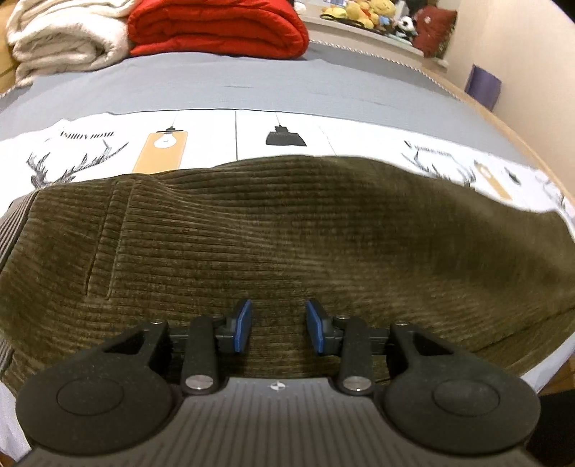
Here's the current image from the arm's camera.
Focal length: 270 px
farther from lens, the spot at (135,98) or the spot at (121,140): the spot at (135,98)
distance from camera to the spot at (140,290): 14.6 cm
the spot at (65,164) camera distance: 26.8 cm
measured depth of the spot at (382,36): 107.0 cm
camera-to-spot at (336,153) distance: 35.4 cm
viewer distance to the spot at (114,287): 14.3 cm
dist the spot at (336,153) to the spot at (135,98): 39.3 cm
